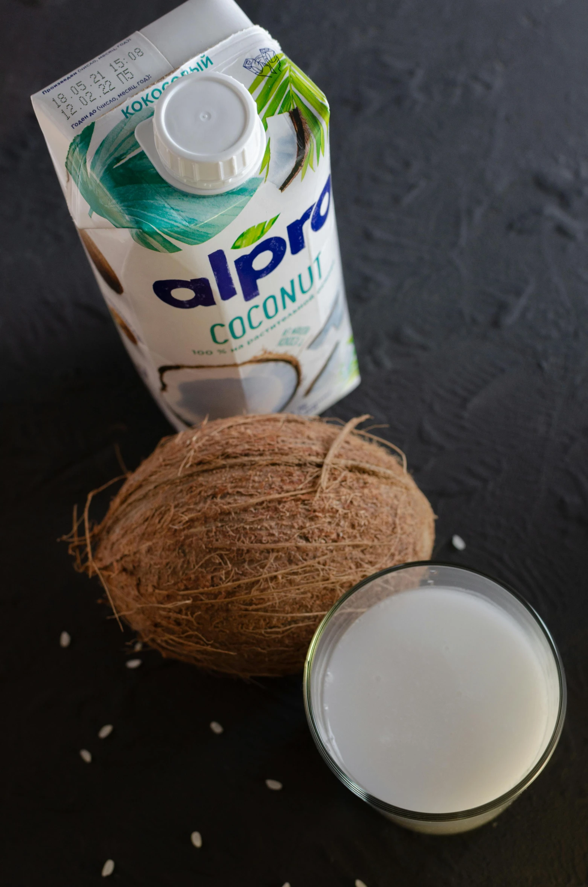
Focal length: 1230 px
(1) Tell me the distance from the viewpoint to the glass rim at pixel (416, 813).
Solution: 14.5 inches.
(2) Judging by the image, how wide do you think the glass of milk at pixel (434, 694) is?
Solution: 3.3 inches.
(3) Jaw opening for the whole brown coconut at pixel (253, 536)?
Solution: 4.3 inches.
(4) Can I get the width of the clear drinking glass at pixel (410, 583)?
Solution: 3.2 inches.
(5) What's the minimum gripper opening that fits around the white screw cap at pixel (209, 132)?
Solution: 1.3 inches.
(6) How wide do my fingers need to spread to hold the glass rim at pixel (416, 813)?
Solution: 3.1 inches.
